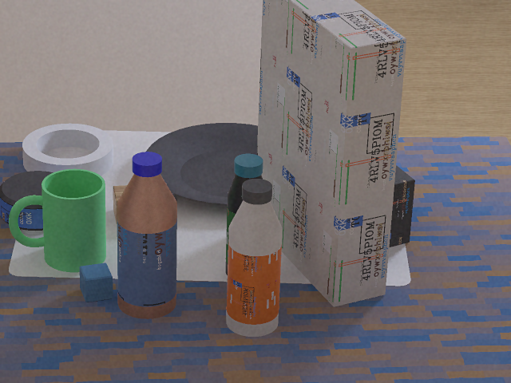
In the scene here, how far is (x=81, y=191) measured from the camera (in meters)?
1.788

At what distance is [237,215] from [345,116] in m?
0.145

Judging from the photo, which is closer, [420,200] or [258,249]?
[258,249]

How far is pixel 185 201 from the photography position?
190.7 cm

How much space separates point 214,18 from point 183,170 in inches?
53.81

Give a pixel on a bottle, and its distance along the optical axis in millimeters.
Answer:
(254, 262), 1624 millimeters

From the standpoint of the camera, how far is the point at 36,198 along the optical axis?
1.743 m

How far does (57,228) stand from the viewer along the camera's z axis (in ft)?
5.709

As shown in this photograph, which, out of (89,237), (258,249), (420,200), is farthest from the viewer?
(420,200)

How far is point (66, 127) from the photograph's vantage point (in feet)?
6.595

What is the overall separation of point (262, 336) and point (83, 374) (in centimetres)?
19.1

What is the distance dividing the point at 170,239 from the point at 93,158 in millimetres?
315

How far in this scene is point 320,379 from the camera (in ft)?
5.269

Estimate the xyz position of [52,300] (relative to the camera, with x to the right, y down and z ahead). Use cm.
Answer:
(-21.3, 11.4, 171.4)

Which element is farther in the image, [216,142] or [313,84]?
[216,142]

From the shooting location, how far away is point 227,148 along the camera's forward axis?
6.612 feet

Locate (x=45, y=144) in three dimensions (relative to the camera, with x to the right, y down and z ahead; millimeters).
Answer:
(-256, -57, 1999)

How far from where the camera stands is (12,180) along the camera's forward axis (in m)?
1.865
